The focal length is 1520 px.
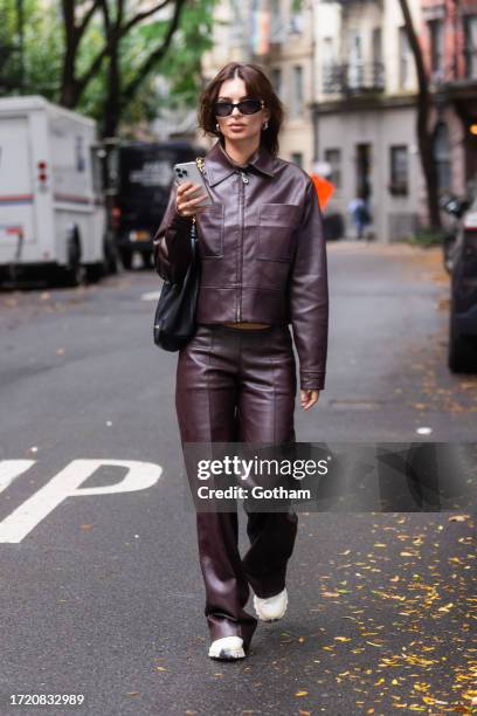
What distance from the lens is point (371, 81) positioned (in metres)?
58.0

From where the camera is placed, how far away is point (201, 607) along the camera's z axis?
5484 mm

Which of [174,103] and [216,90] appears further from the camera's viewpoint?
[174,103]

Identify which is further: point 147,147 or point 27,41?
point 27,41

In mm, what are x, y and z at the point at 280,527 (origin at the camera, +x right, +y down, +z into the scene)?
(136, 555, 5000)

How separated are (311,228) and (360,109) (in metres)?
54.9

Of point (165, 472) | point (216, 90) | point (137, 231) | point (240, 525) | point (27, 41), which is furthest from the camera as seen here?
point (27, 41)

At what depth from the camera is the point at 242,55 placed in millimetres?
67438

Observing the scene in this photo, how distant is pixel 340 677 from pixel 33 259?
68.0 feet

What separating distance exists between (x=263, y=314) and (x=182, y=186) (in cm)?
54

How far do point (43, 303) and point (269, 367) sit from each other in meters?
17.8

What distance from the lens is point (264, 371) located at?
4902 mm

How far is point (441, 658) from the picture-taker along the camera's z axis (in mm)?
4820

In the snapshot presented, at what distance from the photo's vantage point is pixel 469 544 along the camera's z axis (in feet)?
21.3

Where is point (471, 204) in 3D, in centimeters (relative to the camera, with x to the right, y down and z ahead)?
(187, -124, 1224)

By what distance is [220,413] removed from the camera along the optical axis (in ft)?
16.1

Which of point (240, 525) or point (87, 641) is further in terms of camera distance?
point (240, 525)

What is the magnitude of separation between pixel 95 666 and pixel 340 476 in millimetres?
2859

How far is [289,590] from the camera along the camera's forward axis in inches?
226

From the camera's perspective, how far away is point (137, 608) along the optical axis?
5.49 meters

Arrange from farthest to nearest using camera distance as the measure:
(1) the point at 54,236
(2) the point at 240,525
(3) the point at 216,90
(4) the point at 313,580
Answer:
(1) the point at 54,236 → (2) the point at 240,525 → (4) the point at 313,580 → (3) the point at 216,90

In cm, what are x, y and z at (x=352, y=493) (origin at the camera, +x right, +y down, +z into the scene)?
(58, 69, 780)

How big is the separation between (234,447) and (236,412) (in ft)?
0.41
